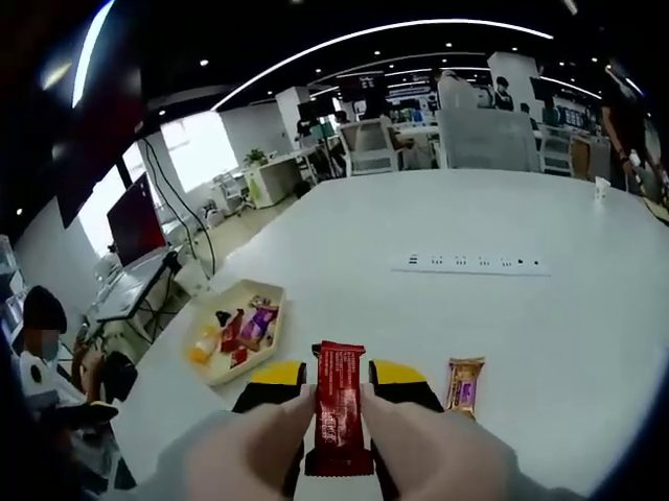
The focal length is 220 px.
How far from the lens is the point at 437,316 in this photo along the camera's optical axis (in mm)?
263

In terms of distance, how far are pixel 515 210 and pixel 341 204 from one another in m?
0.519

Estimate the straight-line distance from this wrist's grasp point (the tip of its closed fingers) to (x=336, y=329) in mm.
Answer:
174

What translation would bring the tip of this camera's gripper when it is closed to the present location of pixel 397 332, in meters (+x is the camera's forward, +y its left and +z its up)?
(0.136, -0.065, -0.039)

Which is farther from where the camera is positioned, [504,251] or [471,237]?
[471,237]

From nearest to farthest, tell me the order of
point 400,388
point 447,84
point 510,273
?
point 400,388 < point 510,273 < point 447,84

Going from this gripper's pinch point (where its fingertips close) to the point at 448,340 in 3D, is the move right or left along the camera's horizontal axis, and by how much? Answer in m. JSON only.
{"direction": "right", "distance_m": 0.122}

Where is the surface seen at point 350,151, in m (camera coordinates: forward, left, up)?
(1.908, -0.119, 1.006)

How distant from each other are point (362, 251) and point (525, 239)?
1.124 feet

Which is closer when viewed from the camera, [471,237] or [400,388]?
[400,388]

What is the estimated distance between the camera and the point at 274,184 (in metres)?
3.677

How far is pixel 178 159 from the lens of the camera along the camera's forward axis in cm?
340.0

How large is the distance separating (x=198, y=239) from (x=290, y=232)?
13.145ft

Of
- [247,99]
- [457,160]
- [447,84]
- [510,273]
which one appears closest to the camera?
[510,273]

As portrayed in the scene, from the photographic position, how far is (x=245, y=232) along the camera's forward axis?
307.8 centimetres

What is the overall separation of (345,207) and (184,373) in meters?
0.595

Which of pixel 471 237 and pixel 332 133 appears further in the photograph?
pixel 332 133

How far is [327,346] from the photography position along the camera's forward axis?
11.0 cm

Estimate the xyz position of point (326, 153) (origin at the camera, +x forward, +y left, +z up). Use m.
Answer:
(3.721, 0.208, 1.916)

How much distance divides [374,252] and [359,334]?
0.617 ft

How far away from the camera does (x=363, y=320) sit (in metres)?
0.296

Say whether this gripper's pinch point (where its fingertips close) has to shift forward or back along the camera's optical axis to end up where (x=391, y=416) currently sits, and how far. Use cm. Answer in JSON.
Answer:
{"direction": "back", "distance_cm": 6.9}

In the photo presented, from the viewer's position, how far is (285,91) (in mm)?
4640

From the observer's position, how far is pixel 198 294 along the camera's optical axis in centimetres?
41.7

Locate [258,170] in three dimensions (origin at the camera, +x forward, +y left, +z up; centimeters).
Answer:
(334.7, 133.5, 148.3)

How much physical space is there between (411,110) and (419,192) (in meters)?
5.848

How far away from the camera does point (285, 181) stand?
12.807 feet
